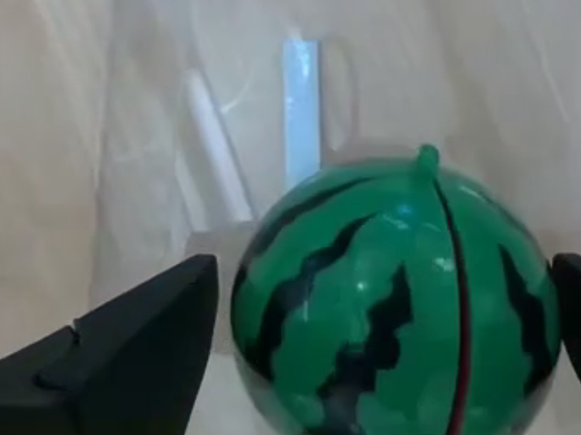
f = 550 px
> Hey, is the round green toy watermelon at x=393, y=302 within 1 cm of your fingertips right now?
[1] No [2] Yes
1
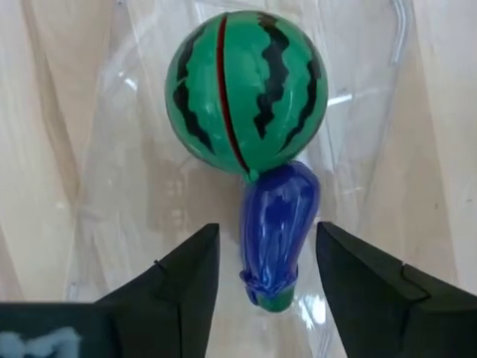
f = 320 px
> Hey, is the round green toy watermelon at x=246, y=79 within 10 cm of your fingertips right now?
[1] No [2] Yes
2
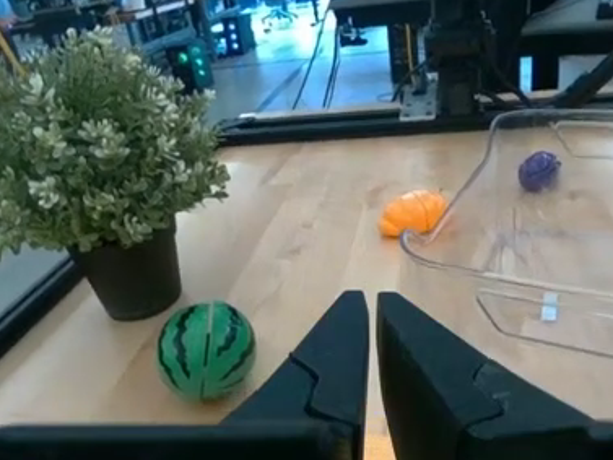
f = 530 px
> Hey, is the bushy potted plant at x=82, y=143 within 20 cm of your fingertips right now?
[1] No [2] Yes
1
